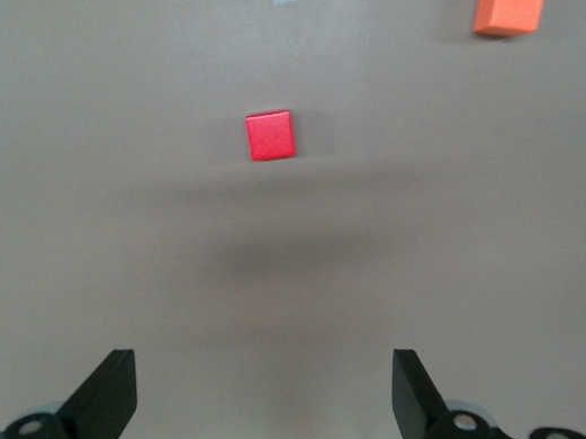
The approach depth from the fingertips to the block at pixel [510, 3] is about 30.3 centimeters.
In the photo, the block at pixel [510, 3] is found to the right of the gripper.
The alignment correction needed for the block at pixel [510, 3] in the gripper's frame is 23.4 centimeters right and 23.3 centimeters up.
